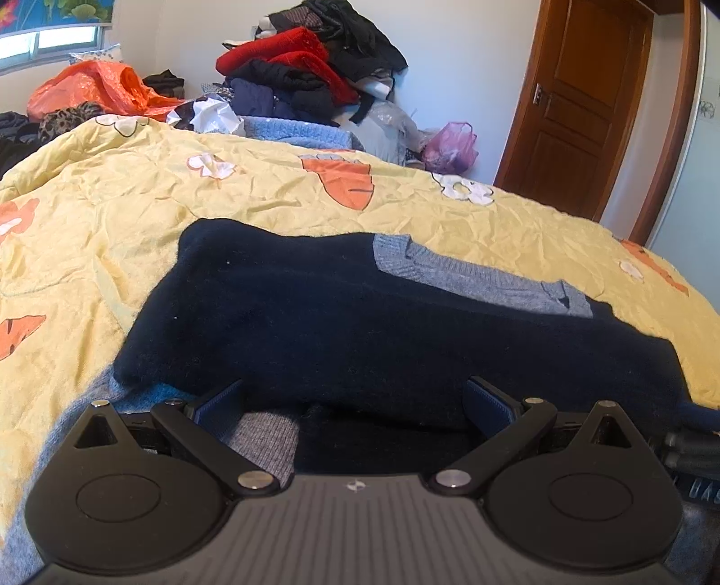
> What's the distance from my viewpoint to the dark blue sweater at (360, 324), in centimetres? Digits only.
16.6
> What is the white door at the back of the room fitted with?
The door is brown, not white, and it is fitted with a metal handle.
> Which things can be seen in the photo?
folded clothing, bedding, clothes pile, plastic bags, door, window, gripper
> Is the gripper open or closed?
open
